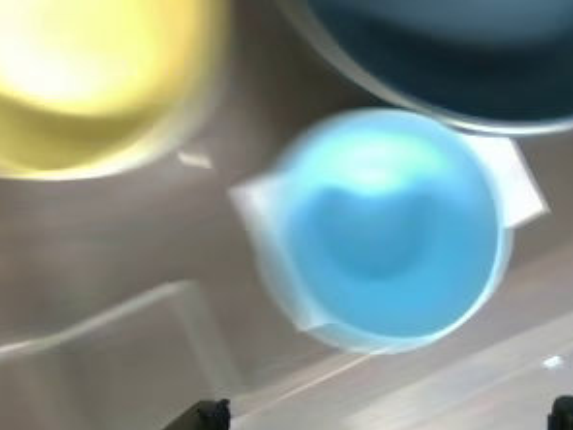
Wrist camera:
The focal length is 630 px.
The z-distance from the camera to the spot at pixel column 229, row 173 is 11.7in.
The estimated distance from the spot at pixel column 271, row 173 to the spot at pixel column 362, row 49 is 3.1in.
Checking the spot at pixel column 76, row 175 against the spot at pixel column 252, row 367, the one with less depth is the spot at pixel column 76, row 175.
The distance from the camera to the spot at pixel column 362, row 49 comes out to 9.5in.
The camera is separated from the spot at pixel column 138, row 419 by 11.9in.
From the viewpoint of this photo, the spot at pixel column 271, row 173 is 11.6in away.
